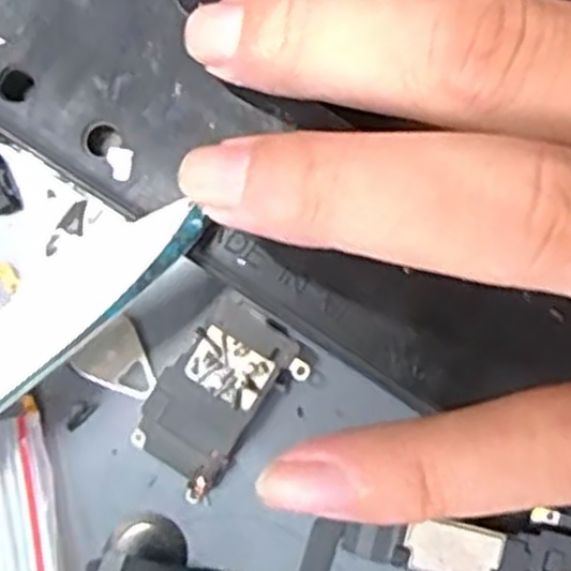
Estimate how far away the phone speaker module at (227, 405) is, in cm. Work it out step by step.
Opposite edges: (277, 323), (160, 460)
Real size: about 3.5 cm
Size in pixels = sqrt((277 - 160)^2 + (460 - 323)^2) = 180 px
Focal length: about 840 px
Distance = focal length * real size / size in pixels = 840 * 3.5 / 180 = 16.3 cm
